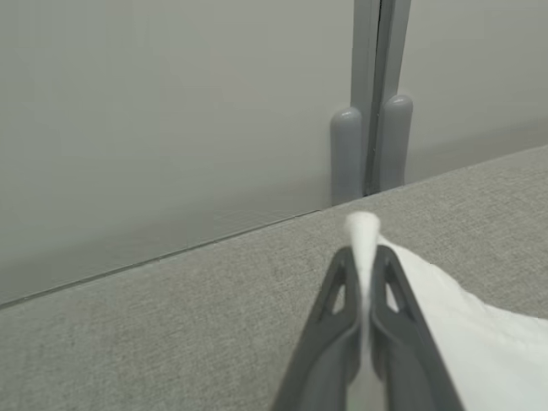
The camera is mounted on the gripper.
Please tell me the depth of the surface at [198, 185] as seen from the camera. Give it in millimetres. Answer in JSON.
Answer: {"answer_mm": 513}
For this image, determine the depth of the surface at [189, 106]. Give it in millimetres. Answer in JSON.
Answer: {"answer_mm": 443}
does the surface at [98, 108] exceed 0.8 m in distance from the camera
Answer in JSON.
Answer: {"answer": false}
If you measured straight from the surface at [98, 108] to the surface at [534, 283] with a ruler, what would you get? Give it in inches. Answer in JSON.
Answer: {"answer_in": 15.7}
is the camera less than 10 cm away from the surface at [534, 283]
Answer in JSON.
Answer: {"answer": false}
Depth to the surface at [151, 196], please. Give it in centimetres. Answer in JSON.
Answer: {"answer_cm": 51.0}
